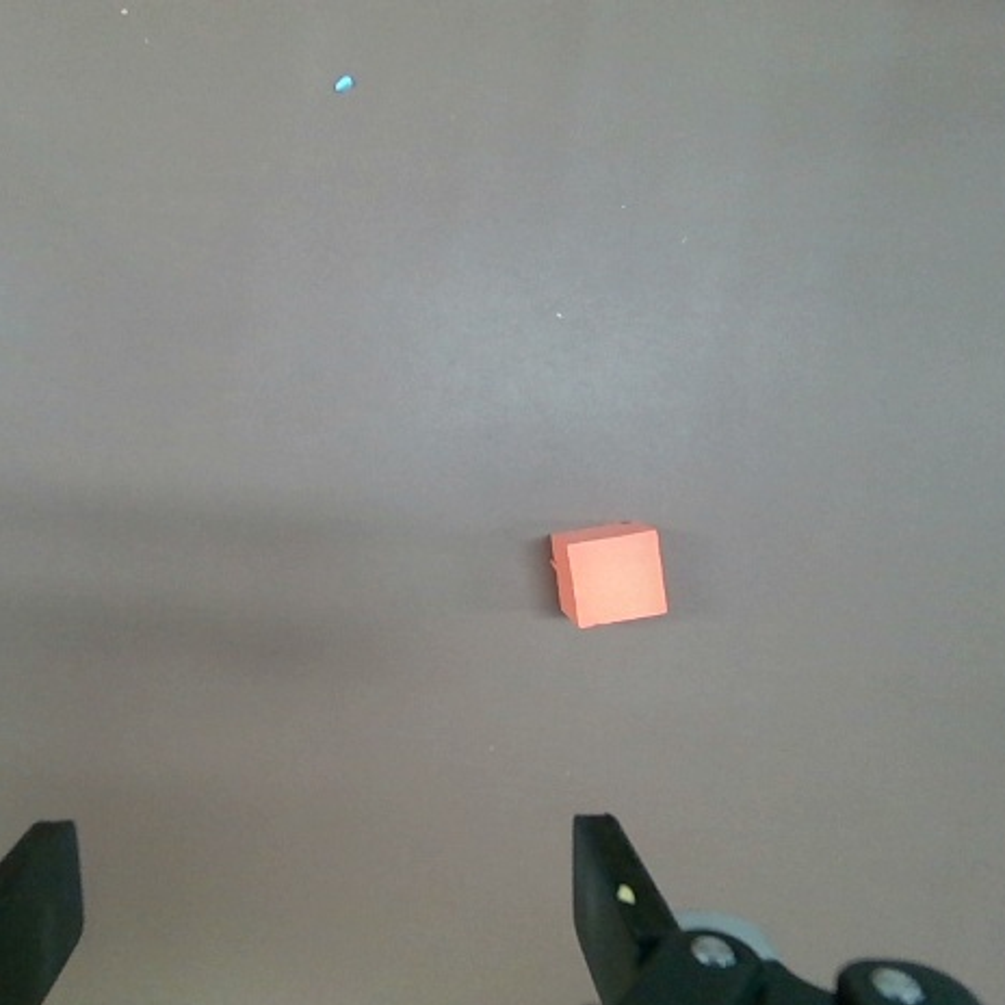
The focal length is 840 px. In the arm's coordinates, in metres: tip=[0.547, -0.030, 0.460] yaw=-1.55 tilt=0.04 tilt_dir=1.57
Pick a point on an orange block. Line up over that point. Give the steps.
Orange block: pixel (607, 564)
Spot straight below the gripper: (390, 532)
Error right in the picture ≈ 0.148 m
Error up in the picture ≈ -0.016 m
Picture right, in the arm's axes = (cos(yaw), sin(yaw)) = (cos(-1.55), sin(-1.55)) = (0.021, -1.000)
Picture up, in the arm's axes = (-sin(yaw), cos(yaw)) = (1.000, 0.021)
Move = error right · picture right + error up · picture up = 0.148 · (0.021, -1.000) + (-0.016) · (1.000, 0.021) = (-0.013, -0.148) m
Target = tip + move = (0.547, -0.030) + (-0.013, -0.148) = (0.534, -0.178) m
Length of the move = √((-0.013)² + (-0.148)²) = 0.149 m
Lined up before moving (within 0.02 m)? 0.149 ≥ 0.02, so no
